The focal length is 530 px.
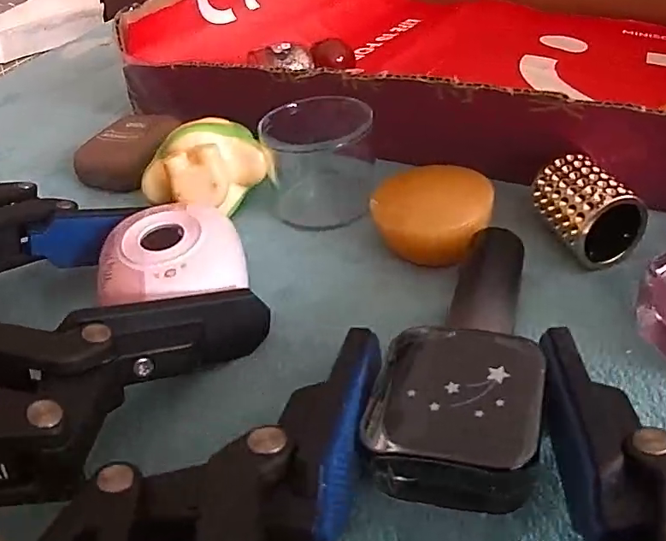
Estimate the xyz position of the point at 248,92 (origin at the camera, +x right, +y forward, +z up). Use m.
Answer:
(-0.038, 0.210, 0.073)

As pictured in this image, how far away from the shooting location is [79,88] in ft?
1.22

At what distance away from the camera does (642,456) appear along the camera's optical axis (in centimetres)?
6.8

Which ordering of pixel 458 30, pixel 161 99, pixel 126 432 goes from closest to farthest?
pixel 126 432
pixel 161 99
pixel 458 30

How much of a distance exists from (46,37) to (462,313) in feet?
2.95

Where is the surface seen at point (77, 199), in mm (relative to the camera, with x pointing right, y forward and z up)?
(-121, 222, 29)

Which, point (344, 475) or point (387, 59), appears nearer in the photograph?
point (344, 475)

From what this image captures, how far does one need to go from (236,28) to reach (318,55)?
0.299ft

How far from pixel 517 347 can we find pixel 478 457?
2.8 centimetres

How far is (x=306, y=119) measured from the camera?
0.18 m

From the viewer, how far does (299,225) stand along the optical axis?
17.8cm

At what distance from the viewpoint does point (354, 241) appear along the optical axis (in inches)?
6.64

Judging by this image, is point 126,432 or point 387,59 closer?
point 126,432

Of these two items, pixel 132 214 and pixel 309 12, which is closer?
pixel 132 214

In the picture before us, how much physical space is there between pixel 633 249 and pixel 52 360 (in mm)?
158

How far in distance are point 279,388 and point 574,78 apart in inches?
8.56

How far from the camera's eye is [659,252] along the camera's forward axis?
13.8 centimetres

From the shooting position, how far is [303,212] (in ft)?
0.57

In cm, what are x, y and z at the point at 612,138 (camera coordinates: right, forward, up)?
(8.3, 13.7, 3.9)

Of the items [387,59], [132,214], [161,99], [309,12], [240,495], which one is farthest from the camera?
[309,12]

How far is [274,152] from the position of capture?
0.16m

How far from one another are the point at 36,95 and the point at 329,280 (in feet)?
1.25

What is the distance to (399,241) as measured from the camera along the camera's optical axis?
5.86 inches
